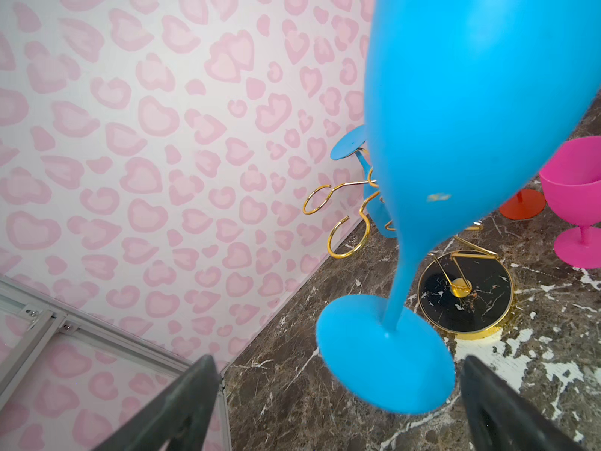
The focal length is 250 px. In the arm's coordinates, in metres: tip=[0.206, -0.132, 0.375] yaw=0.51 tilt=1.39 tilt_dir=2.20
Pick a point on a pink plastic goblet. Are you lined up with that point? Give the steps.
Pink plastic goblet: at (587, 173)
Spot straight below the gripper: (366, 394)
Error right in the picture ~ 0.253 m
Error up in the picture ~ 0.261 m
Picture right, in the arm's axes = (cos(yaw), sin(yaw)) = (cos(0.51), sin(0.51)) = (0.873, 0.488)
Picture up, in the arm's axes = (-sin(yaw), cos(yaw)) = (-0.488, 0.873)
Move = error right * picture right + error up * picture up = 0.253 * (0.873, 0.488) + 0.261 * (-0.488, 0.873) = (0.094, 0.351) m
Target = tip + move = (0.206, -0.132) + (0.094, 0.351) = (0.300, 0.219) m
Length of the move = sqrt(0.094**2 + 0.351**2) = 0.363 m
Lined up (within 0.02 m)? 0.363 >= 0.02, so no
